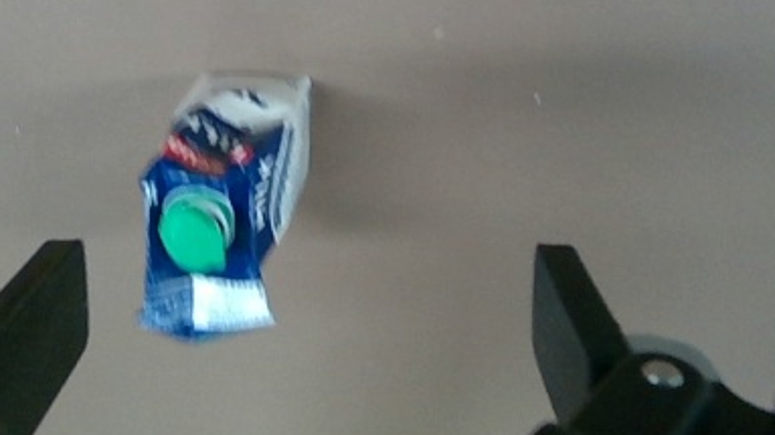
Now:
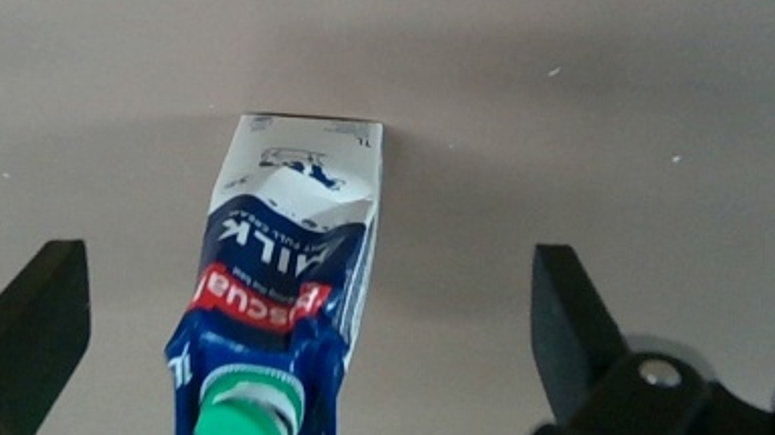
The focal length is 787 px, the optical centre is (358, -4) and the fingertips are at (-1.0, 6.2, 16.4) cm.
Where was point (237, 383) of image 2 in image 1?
[187, 196]
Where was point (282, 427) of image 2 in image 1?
[217, 227]
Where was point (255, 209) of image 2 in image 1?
[205, 113]
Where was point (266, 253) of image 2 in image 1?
[211, 139]
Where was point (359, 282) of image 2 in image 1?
[284, 175]
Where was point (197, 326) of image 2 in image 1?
[161, 167]
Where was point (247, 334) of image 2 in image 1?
[195, 172]
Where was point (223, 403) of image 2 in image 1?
[177, 206]
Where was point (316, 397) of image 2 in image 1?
[244, 217]
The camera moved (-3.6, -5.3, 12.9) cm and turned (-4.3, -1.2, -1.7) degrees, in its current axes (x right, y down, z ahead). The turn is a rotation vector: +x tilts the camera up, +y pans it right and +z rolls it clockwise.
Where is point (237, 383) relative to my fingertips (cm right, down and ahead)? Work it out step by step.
In image 1: (187, 196)
Lens distortion: small
With the camera's turn undone = (187, 196) rotated by (4.3, 1.2, 1.7) degrees = (202, 129)
Disparity in y = 129 - 383 = -254 px
Pixels from centre = 129 - (-4) = 133 px
Depth = (focal length * move down - pixels from centre * move ahead) / disparity = (787 * (-5.3) - 133 * 12.9) / (-254) = (-4171.1 - 1715.7) / (-254) = -5886.8 / (-254) = 23.2 cm
Right of the camera = (x - centre x) * depth / focal length = (237 - 358) * 23.2 / 787 = -3.6 cm
Down from the camera = (y - centre y) * depth / focal length = (383 - (-4)) * 23.2 / 787 = 11.4 cm
From the fingertips = (right, down, depth) - fingertips = (-3.6, 11.4, 23.2) - (-1.0, 6.2, 16.4) = (-2.6, 5.2, 6.8) cm
Between the fingers? no
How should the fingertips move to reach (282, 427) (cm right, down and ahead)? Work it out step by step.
In image 1: (217, 227)
Lens distortion: small
With the camera's turn undone = (217, 227) rotated by (4.3, 1.2, 1.7) degrees = (231, 160)
Disparity in y = 160 - 427 = -267 px
Pixels from centre = 160 - (-4) = 164 px
Depth = (focal length * move down - pixels from centre * move ahead) / disparity = (787 * (-5.3) - 164 * 12.9) / (-267) = (-4171.1 - 2115.6) / (-267) = -6286.7 / (-267) = 23.5 cm
Right of the camera: about -2.3 cm
Down from the camera: about 13.0 cm
From the fingertips = (right, down, depth) - fingertips = (-2.3, 13.0, 23.5) - (-1.0, 6.2, 16.4) = (-1.3, 6.8, 7.1) cm
Between the fingers? no
